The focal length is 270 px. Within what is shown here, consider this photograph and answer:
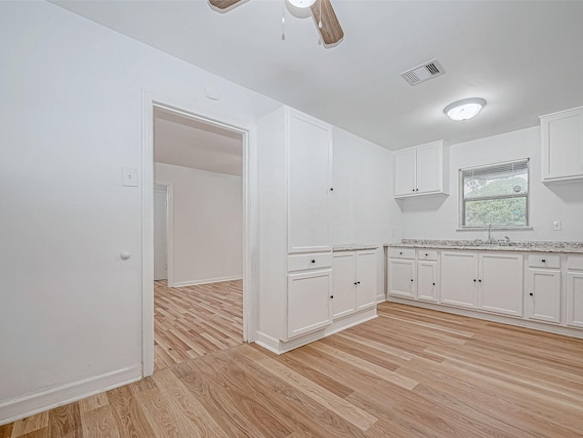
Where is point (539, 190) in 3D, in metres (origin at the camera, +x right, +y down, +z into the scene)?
(3.27, -0.37, 3.39)

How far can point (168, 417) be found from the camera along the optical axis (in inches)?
65.5

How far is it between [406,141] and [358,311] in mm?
2692

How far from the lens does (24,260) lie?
1.71 m

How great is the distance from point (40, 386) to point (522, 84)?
4.45 metres

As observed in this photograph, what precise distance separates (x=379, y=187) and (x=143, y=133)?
3450mm

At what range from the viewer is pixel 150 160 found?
2.16 metres

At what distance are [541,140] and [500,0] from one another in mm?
2340

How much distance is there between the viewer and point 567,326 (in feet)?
9.03

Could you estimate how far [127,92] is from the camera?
2074 mm

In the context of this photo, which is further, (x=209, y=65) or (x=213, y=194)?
(x=213, y=194)

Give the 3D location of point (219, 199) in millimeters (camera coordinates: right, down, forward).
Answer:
(-1646, -447, 6369)

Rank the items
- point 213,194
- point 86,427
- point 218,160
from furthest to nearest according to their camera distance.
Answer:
point 213,194
point 218,160
point 86,427

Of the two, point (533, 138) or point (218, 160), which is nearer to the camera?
point (533, 138)

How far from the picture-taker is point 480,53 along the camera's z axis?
2.08 meters

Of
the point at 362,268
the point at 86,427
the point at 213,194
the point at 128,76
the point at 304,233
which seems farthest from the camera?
the point at 213,194

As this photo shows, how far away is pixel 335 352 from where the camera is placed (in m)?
2.49

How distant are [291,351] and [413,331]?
1.42 meters

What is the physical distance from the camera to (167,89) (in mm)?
2267

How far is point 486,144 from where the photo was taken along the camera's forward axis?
3864 mm

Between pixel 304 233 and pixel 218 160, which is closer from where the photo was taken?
pixel 304 233

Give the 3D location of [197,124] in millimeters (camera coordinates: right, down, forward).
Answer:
(-892, -898, 2629)

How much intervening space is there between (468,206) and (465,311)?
158 centimetres
